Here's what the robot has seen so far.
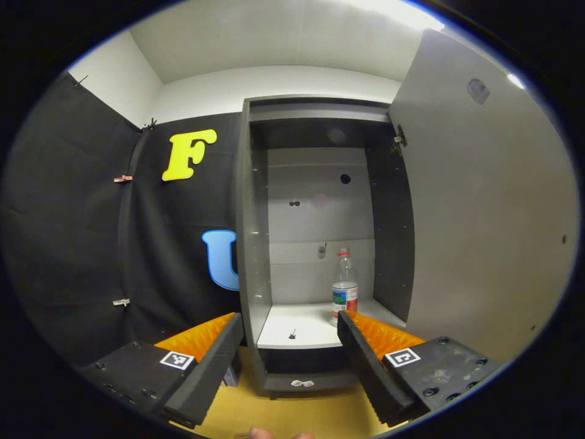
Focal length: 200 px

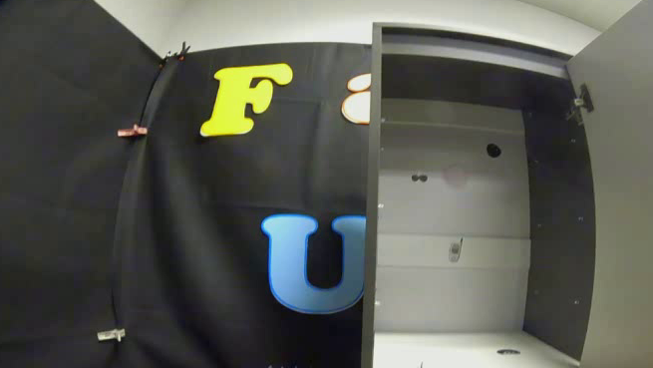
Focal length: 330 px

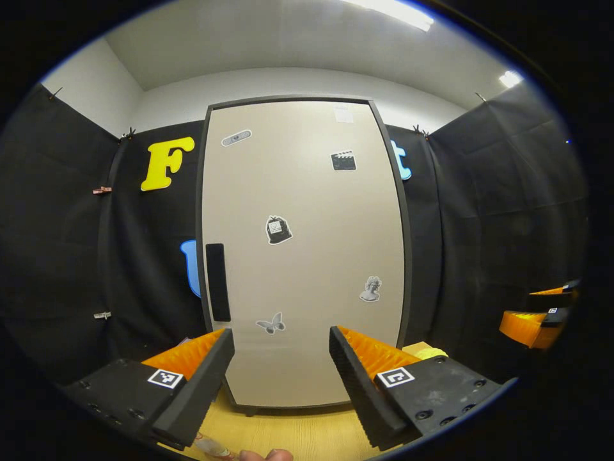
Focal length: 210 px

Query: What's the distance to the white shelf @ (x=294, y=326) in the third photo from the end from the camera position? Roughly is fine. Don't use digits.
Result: Forty-three centimetres
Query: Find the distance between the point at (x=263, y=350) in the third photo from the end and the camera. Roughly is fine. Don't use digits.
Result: Thirty-five centimetres
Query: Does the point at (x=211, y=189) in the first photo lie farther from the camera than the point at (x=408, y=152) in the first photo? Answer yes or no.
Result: Yes
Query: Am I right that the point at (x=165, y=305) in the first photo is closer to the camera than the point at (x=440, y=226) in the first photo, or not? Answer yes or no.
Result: No
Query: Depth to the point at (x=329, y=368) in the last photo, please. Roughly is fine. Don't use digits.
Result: Thirty-two centimetres
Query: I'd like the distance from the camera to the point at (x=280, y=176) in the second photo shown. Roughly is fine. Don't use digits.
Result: Ninety-two centimetres
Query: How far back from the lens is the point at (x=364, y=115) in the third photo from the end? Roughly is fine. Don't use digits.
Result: Forty centimetres
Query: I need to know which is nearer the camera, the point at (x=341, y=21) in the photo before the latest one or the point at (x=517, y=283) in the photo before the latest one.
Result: The point at (x=517, y=283) in the photo before the latest one
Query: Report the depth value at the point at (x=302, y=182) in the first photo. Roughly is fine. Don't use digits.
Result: Sixty-five centimetres
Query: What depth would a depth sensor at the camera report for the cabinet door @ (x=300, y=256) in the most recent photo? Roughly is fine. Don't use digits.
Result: Thirty-four centimetres
